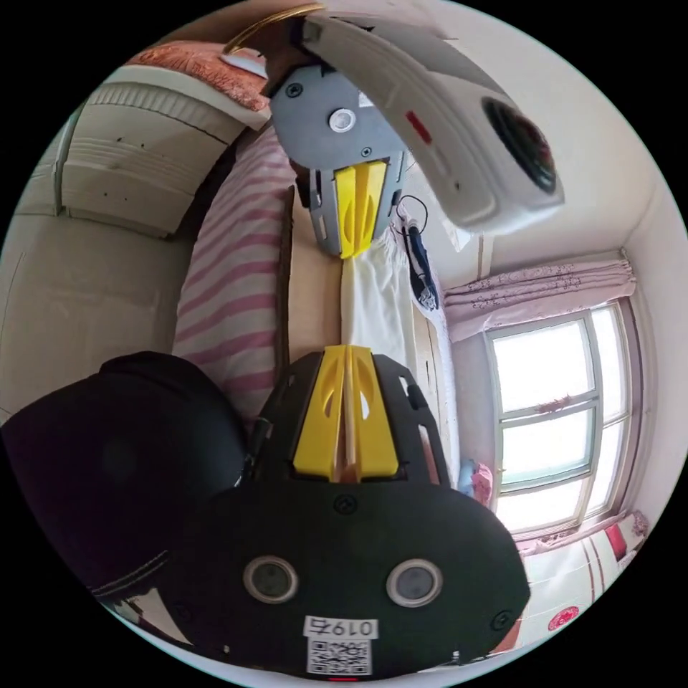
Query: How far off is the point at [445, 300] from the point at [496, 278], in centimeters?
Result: 85 cm
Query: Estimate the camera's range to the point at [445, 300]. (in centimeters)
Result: 271 cm
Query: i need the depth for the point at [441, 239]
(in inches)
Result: 65 in
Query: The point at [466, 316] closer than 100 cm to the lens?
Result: No
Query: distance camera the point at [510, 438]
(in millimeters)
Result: 2345 mm
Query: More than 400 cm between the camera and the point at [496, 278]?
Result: No
